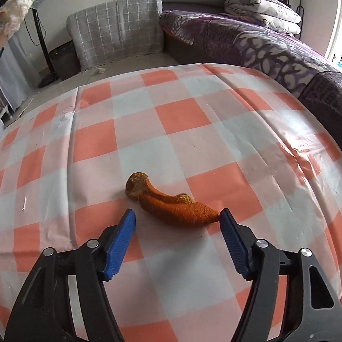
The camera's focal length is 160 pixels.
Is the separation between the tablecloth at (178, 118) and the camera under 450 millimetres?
Yes.
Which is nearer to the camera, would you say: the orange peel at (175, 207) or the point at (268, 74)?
The orange peel at (175, 207).
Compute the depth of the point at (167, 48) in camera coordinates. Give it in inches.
37.4 inches.
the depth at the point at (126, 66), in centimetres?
89.4 centimetres.
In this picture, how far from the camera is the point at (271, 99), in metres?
0.218 metres.
